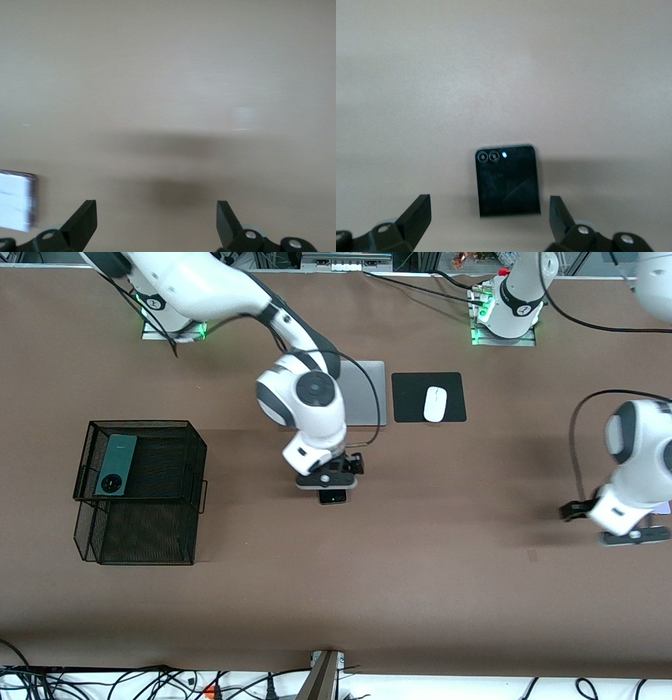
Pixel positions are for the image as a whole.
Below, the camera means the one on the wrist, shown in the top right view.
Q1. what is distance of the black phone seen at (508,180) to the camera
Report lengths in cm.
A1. 23.8 centimeters

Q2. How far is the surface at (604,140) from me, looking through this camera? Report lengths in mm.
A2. 242 millimeters

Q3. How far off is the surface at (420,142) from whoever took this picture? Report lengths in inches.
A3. 10.1 inches

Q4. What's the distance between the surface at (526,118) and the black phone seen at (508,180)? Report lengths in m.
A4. 0.078 meters

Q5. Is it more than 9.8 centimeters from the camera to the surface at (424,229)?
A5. Yes

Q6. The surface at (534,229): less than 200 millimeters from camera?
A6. No

